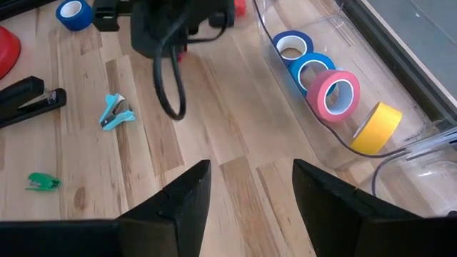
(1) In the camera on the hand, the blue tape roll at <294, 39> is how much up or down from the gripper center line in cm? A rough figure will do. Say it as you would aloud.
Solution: up by six centimetres
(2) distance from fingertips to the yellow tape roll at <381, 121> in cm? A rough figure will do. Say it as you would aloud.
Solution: twenty centimetres
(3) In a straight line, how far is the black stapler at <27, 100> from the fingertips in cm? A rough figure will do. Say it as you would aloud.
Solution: forty-two centimetres
